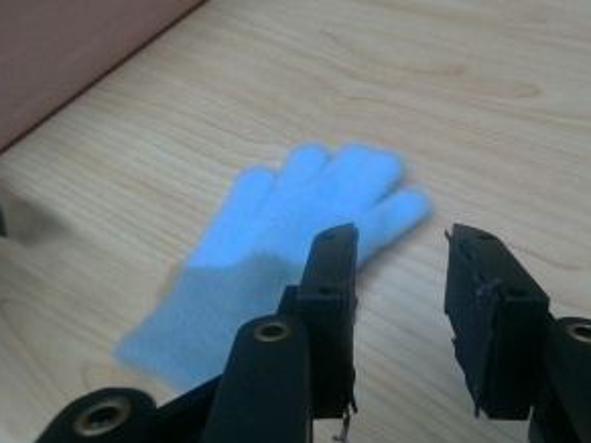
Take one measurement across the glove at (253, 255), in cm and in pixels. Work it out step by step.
Physical size ≈ 13.5 cm
Edges: (116, 358), (391, 153)
Size in pixels = √((391 - 116)² + (358 - 153)²) = 343 px
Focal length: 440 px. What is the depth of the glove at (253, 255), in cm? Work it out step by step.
Distance from the camera = focal length × physical size / size in pixels = 440 × 13.5 / 343 = 17.3 cm
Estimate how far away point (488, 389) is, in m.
0.080
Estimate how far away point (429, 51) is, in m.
0.254
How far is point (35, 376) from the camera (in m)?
0.170
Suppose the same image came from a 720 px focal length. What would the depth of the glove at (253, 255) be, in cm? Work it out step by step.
Distance from the camera = focal length × physical size / size in pixels = 720 × 13.5 / 343 = 28.3 cm
